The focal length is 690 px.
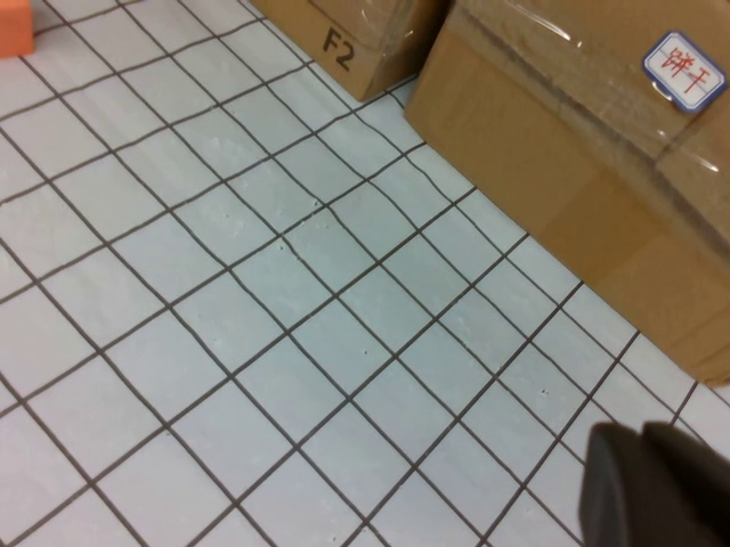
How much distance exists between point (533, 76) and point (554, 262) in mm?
129

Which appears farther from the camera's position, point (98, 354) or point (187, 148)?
point (187, 148)

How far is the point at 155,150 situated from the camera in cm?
39.8

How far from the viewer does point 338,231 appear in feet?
1.359

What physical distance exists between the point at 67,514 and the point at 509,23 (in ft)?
1.075

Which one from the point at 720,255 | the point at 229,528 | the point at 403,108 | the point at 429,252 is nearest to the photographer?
the point at 229,528

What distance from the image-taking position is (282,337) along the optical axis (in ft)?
1.194

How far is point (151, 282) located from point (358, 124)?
18.8cm

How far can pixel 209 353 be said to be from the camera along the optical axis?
0.346 meters

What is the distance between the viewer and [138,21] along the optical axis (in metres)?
0.446

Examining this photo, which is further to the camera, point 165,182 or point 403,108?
point 403,108

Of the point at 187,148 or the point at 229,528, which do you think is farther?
the point at 187,148

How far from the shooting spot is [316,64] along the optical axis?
483 millimetres

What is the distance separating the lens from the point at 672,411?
1.416ft

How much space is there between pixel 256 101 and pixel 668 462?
39.2cm

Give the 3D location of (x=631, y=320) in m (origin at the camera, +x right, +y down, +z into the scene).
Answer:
(0.175, 0.021, 0.455)

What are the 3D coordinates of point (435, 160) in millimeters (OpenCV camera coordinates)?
(50, -89, 476)

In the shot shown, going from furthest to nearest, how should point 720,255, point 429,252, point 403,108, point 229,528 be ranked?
1. point 403,108
2. point 429,252
3. point 720,255
4. point 229,528

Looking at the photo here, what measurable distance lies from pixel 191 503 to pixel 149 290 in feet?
0.359

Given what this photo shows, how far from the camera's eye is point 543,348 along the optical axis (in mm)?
423

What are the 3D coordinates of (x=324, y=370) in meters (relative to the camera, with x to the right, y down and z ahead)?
(-0.020, 0.043, 0.363)

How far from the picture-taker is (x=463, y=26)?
0.404m

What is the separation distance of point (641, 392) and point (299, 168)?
0.832ft
